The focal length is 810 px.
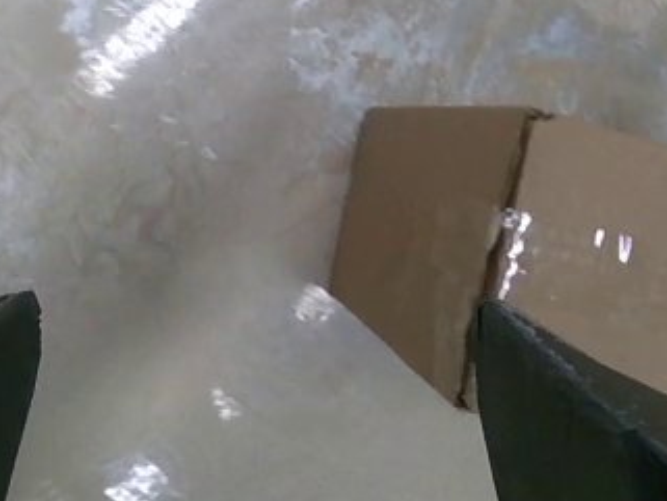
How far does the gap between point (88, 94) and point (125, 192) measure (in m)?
0.031

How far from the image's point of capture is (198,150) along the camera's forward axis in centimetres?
24.2

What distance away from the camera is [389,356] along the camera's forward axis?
0.267 metres

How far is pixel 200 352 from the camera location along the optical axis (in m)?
0.251

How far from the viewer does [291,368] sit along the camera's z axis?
25.9 cm

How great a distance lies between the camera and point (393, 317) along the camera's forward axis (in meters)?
0.199

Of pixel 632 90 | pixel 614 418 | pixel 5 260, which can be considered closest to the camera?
pixel 614 418

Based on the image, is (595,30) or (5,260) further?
(595,30)

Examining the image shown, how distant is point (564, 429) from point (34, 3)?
191 mm

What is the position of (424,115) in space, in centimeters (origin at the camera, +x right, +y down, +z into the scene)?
(2.3, -3.4, 20.5)

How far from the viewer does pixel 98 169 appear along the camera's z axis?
0.235m

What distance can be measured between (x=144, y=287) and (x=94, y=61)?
0.226ft

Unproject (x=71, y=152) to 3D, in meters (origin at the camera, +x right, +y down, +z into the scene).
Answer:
(-0.077, -0.029, 0.233)

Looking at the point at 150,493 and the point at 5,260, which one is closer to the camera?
the point at 5,260

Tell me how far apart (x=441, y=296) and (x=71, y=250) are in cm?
11.8

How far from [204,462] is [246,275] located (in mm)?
60

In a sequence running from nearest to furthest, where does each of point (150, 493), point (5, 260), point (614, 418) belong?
1. point (614, 418)
2. point (5, 260)
3. point (150, 493)

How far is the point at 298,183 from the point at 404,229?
0.192ft

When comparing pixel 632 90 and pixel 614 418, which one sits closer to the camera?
pixel 614 418

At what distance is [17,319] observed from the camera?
0.441 ft

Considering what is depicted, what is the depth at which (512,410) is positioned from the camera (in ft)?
0.412

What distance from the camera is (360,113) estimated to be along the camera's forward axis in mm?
253

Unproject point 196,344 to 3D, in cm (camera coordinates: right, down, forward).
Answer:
(-4.2, 2.8, 25.0)
